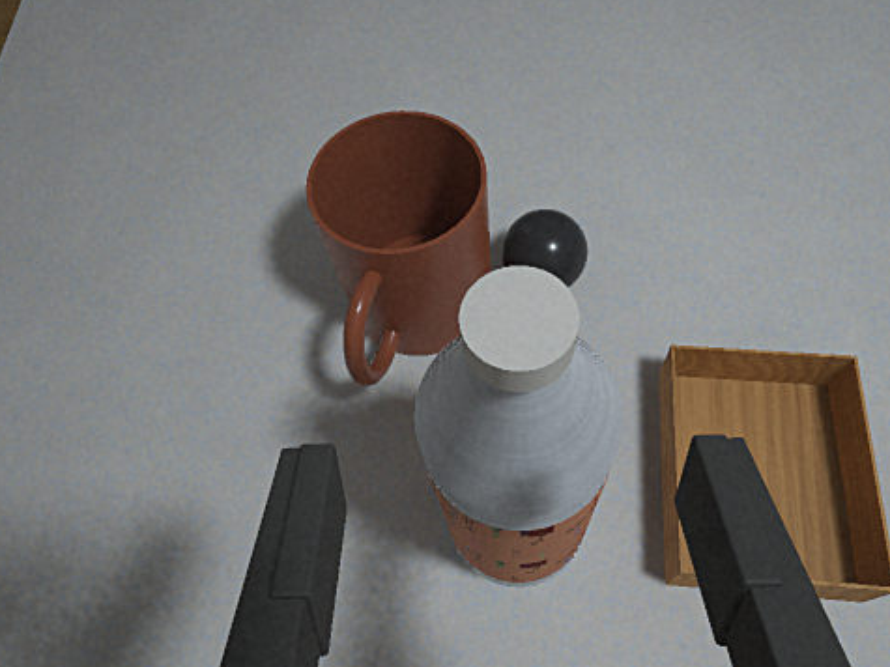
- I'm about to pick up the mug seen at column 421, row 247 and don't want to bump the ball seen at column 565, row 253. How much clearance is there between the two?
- 0.7 centimetres
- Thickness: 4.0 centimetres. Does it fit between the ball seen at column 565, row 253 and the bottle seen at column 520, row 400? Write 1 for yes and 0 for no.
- 1
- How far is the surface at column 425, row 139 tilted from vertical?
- 0 degrees
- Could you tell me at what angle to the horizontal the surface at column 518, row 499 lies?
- 63 degrees
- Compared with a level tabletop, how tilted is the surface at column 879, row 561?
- 89 degrees
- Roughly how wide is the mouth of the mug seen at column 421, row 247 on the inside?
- 8.1 centimetres
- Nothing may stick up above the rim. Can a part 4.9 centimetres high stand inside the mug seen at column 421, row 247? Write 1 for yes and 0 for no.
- 1
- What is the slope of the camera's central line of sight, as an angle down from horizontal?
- 62 degrees
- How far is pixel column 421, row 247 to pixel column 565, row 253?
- 10.2 centimetres
